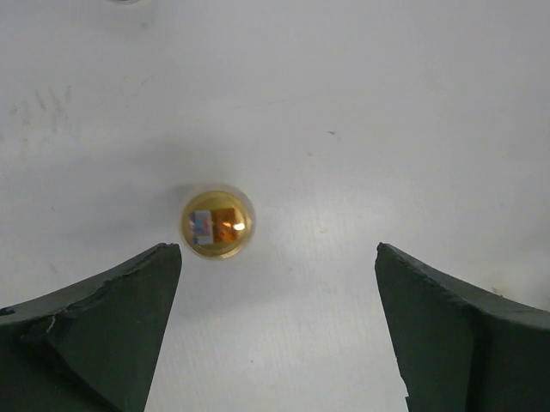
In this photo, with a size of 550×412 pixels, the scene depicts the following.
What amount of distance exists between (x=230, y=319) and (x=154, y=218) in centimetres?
10.3

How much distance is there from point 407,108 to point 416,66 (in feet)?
0.131

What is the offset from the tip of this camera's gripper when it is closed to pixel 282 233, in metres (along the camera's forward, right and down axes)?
(0.133, 0.006, 0.002)

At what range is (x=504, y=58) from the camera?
31.7 centimetres

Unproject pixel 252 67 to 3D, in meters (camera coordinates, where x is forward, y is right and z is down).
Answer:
(0.279, -0.019, -0.118)

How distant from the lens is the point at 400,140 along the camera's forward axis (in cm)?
29.9

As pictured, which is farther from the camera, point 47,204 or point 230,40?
point 230,40

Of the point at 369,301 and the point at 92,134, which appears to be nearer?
the point at 92,134

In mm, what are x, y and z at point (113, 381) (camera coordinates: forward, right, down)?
(92, -45, 48)

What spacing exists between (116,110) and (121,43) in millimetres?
54

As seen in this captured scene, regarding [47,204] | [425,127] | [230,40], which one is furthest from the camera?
[425,127]

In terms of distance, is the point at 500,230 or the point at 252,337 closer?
the point at 252,337

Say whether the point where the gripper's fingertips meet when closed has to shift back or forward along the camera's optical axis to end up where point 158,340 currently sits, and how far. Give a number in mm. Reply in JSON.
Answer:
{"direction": "back", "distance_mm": 24}

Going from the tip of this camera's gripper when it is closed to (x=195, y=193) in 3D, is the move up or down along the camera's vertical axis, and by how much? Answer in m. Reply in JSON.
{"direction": "up", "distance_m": 0.031}

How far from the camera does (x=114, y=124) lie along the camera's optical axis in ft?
0.861

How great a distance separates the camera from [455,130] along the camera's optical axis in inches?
12.14

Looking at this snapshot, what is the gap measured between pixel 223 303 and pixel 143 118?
162mm

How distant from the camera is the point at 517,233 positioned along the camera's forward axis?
1.044 ft

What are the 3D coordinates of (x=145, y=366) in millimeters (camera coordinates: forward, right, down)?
(114, -44, 53)

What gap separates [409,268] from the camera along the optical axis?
0.109 metres

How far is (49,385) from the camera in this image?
0.068 meters

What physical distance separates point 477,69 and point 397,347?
0.301 metres

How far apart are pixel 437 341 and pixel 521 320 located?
1.06 inches

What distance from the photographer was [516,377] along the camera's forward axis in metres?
0.060

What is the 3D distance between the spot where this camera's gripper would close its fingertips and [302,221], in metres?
0.138

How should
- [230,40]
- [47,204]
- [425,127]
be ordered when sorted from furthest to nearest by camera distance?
[425,127] > [230,40] > [47,204]

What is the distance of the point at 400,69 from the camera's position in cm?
30.0
